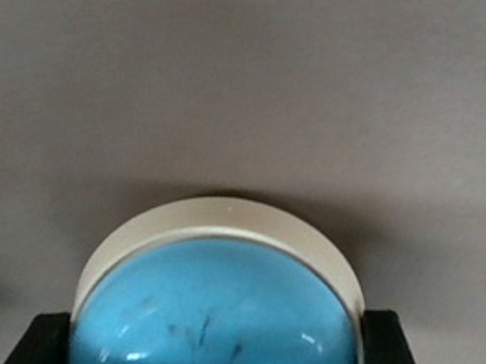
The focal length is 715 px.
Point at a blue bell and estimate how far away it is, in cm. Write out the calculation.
Position in the image: (216, 307)
Edges: (68, 358), (362, 358)
Apparent size = 362 - 68 = 294 px
Physical size ≈ 5.6 cm
Distance = focal length · physical size / apparent size = 715 · 5.6 / 294 = 13.6 cm
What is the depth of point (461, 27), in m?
0.140
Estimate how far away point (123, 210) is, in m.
0.157
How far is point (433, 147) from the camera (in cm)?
15.0
